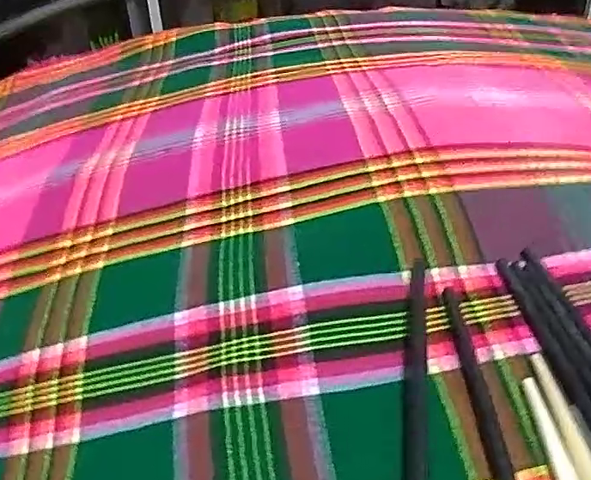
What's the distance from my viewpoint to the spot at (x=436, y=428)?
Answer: The camera is 13.2 cm from the spot at (x=436, y=428).
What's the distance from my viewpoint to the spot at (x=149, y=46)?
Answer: The camera is 42.7 cm from the spot at (x=149, y=46).
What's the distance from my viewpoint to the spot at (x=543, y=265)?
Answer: The camera is 17.1 cm from the spot at (x=543, y=265).
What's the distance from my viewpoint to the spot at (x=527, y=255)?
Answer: The camera is 17.5 cm from the spot at (x=527, y=255).
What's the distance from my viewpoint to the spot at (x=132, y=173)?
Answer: The camera is 25.1 cm from the spot at (x=132, y=173).
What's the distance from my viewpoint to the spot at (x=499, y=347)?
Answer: The camera is 14.9 cm from the spot at (x=499, y=347).
